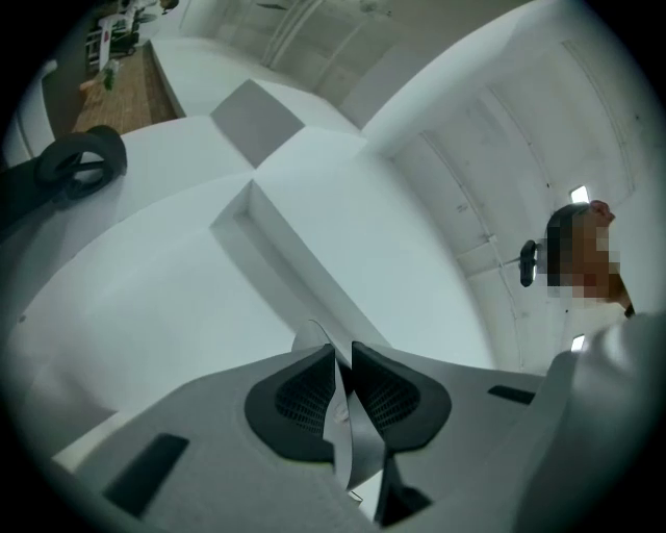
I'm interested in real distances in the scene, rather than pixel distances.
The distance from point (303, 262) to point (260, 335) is 260 mm.
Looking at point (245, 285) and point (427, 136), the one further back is point (427, 136).
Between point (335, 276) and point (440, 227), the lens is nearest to point (335, 276).
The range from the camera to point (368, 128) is 728 mm.
